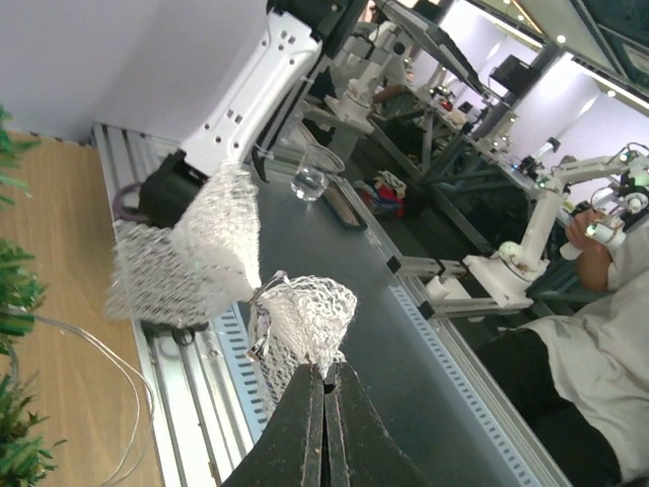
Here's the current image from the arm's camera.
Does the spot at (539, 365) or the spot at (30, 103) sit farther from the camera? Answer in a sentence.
The more distant is the spot at (539, 365).

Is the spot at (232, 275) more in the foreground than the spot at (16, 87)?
Yes.

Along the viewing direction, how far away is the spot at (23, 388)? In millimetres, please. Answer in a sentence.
It's 317 mm away.

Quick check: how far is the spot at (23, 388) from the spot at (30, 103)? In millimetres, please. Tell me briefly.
Close to 448 mm.

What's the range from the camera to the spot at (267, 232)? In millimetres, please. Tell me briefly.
Close to 668 mm.

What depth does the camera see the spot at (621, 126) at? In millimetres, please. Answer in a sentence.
It's roughly 3253 mm from the lens.

